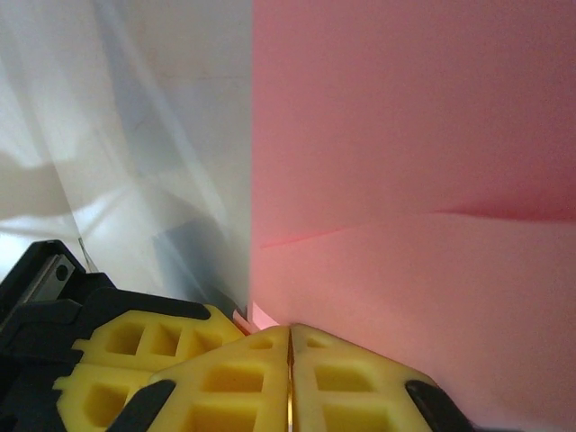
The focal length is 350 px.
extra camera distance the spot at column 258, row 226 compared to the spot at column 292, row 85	2.9 centimetres
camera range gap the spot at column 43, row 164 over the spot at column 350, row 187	49.8 centimetres
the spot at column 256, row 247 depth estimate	10.1 centimetres
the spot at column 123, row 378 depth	9.8 centimetres
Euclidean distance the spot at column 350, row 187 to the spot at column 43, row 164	64.5 centimetres
